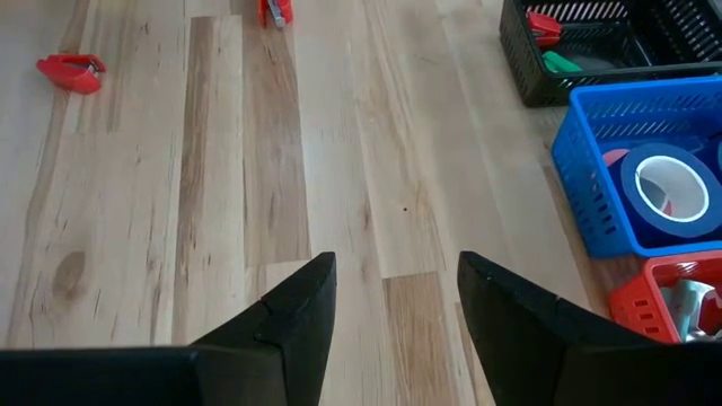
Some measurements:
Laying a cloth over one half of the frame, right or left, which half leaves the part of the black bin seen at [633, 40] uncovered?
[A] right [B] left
B
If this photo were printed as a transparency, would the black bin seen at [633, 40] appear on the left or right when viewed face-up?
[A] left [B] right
B
